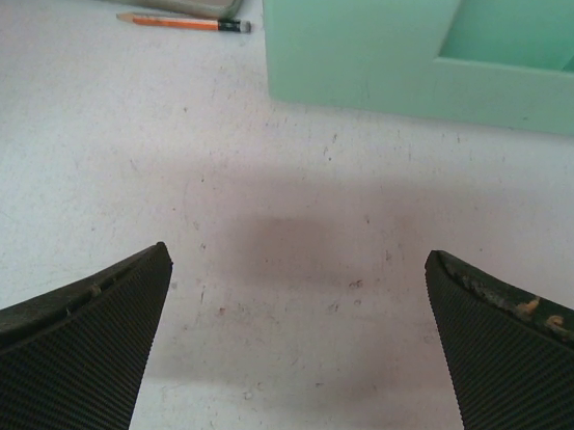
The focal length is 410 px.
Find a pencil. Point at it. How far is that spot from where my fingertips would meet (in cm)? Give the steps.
Where the fingertips would meet: at (297, 257), depth: about 14.9 cm
Pencil: at (149, 20), depth: about 25.7 cm
Forward = object depth - fingertip depth = 25.7 - 14.9 = 10.8 cm
Right of the fingertips: about -9.4 cm
Down from the fingertips: about -13.6 cm
Distance = sqrt(forward^2 + right^2 + down^2) = sqrt(10.8^2 + (-9.4)^2 + (-13.6)^2) = 19.7 cm
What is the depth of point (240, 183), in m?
0.213
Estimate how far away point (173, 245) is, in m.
0.197
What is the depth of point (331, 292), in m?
0.190
